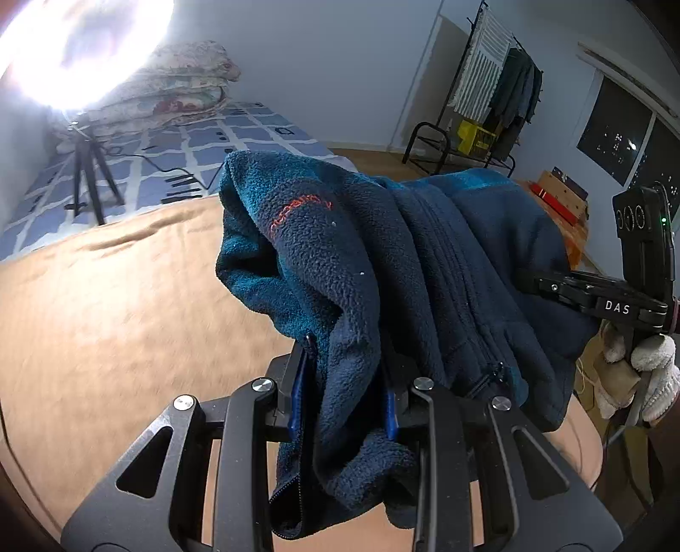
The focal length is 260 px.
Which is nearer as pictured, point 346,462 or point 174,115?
point 346,462

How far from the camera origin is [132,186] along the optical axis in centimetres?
42.1

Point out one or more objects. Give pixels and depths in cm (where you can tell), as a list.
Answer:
- blue-and-white checked sheet [212,144]: 64.8 cm
- tan blanket [106,319]
- clothes rack [488,93]: 147.9 cm
- tripod [85,169]

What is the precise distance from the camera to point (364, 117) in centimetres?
176.2

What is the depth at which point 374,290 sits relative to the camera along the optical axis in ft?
0.272

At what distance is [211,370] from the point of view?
0.220 meters

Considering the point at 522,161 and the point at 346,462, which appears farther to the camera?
the point at 522,161

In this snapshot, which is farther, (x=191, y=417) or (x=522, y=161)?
(x=522, y=161)

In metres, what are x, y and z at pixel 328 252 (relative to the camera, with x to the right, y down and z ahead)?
(-0.004, -0.005, 0.078)

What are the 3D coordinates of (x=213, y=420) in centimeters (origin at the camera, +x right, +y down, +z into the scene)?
(-3.7, 4.4, 6.1)

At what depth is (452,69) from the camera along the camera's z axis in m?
1.654

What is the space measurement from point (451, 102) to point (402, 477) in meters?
2.040

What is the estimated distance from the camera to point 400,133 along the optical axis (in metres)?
2.039

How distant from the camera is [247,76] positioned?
3.629ft

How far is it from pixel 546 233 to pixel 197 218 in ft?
1.502

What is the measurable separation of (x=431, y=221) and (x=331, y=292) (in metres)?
0.099

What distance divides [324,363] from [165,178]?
1.953 feet

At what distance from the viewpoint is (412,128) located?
2031 millimetres
